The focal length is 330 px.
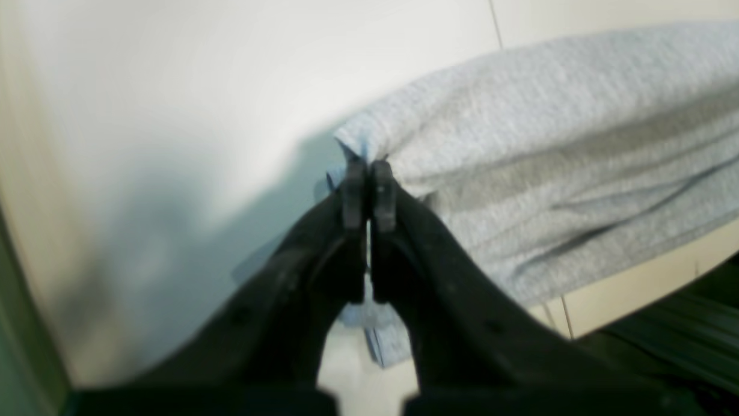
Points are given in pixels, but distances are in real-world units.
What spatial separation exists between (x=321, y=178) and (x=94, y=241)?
0.133m

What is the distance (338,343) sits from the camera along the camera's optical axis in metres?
0.212

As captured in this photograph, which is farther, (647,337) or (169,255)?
(647,337)

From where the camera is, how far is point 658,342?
37.2 centimetres

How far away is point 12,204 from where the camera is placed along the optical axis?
0.177 metres

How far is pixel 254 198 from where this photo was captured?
0.196 meters

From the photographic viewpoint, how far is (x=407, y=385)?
222mm

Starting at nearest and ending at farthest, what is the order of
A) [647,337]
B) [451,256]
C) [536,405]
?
[536,405] → [451,256] → [647,337]

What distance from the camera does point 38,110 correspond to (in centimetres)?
17.6

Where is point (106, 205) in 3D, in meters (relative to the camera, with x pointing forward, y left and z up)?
(0.185, 0.149, 0.001)

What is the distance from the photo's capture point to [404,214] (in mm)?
92

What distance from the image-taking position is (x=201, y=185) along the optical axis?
19.1cm

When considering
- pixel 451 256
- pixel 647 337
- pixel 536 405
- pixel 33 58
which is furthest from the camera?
pixel 647 337

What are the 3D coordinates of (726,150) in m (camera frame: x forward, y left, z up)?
(0.231, -0.260, 0.042)

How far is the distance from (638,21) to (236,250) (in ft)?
1.033

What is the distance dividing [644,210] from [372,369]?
0.218 metres

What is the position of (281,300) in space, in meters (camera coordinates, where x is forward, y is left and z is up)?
(0.066, 0.018, -0.019)

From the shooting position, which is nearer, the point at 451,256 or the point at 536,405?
the point at 536,405

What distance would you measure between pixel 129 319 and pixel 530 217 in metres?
0.250

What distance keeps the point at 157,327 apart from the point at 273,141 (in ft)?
0.427

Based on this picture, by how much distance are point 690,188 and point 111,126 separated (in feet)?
1.247

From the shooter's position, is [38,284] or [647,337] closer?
[38,284]

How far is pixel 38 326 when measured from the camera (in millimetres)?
182
